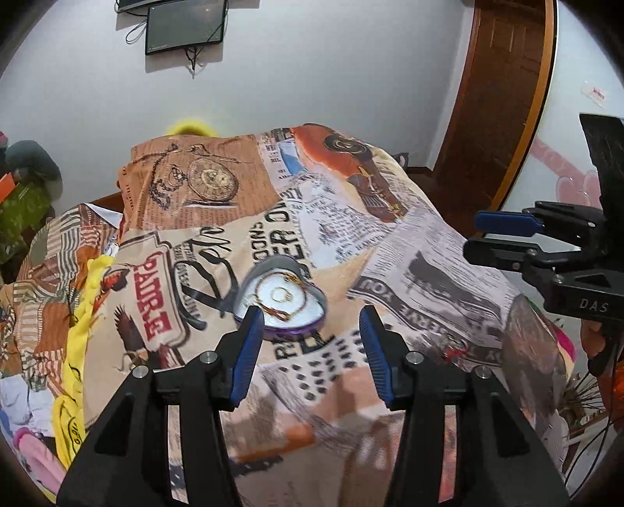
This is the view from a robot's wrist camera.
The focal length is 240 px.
- i need the depth for the surface at <397, 270>
- 11.7 inches
- I want to know how far the surface at <245, 251> is from the surface at <397, 270>.
- 8.1 inches
- Which is the closer of the two, the surface at <243, 81> or the surface at <245, 251>?
- the surface at <245, 251>
- The surface at <284, 401> — depth?
- 7.7 inches
- dist the surface at <243, 81> to the surface at <314, 66>?
- 16.8 inches
- How far does the surface at <171, 348> lie from the point of view of this shot?
- 8.1 inches
